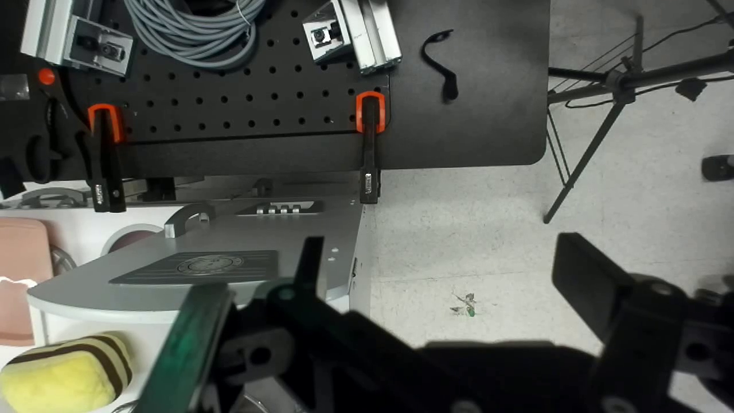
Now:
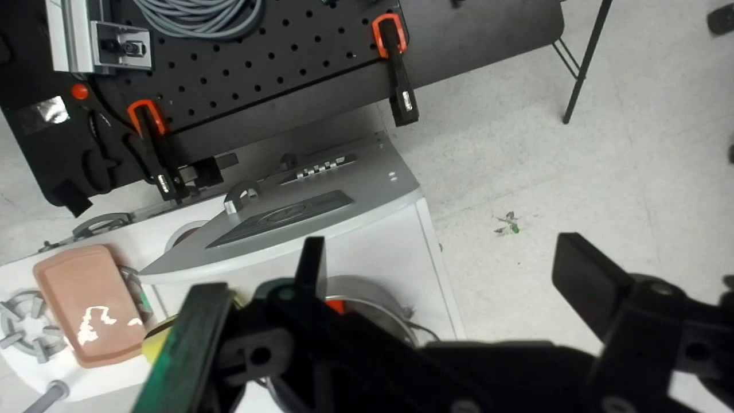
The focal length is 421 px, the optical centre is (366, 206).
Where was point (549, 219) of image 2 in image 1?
[507, 312]
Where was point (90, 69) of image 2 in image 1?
[58, 61]
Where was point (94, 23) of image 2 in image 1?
[75, 18]
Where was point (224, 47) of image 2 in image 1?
[204, 76]
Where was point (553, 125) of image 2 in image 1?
[533, 221]
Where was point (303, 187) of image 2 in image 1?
[255, 229]
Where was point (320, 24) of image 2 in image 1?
[306, 81]
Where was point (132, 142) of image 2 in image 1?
[85, 141]
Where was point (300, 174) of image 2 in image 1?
[260, 210]
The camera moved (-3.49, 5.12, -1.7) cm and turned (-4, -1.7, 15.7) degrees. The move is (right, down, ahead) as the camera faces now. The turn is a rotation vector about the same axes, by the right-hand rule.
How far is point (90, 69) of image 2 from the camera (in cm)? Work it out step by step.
Match in image 1: (58, 61)
Lens distortion: small
With the camera's turn undone = (58, 61) rotated by (4, 1.7, -15.7) degrees = (40, 119)
Shift in x = 40 - 90 = -50 px
Pixels from centre = 40 - 366 = -326 px
Depth = (focal length * move right - pixels from centre * move ahead) / shift = (421 * (-3.49) - (-326) * (-1.7)) / (-50) = (-1469.29 - 554.2) / (-50) = -2023.49 / (-50) = 40.5 cm
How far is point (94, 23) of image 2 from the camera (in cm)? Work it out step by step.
Match in image 1: (75, 18)
Lens distortion: small
With the camera's turn undone = (75, 18) rotated by (4, 1.7, -15.7) degrees = (42, 72)
Shift in x = 42 - 94 = -52 px
Pixels from centre = 42 - 366 = -324 px
Depth = (focal length * move right - pixels from centre * move ahead) / shift = (421 * (-3.49) - (-324) * (-1.7)) / (-52) = (-1469.29 - 550.8) / (-52) = -2020.09 / (-52) = 38.8 cm
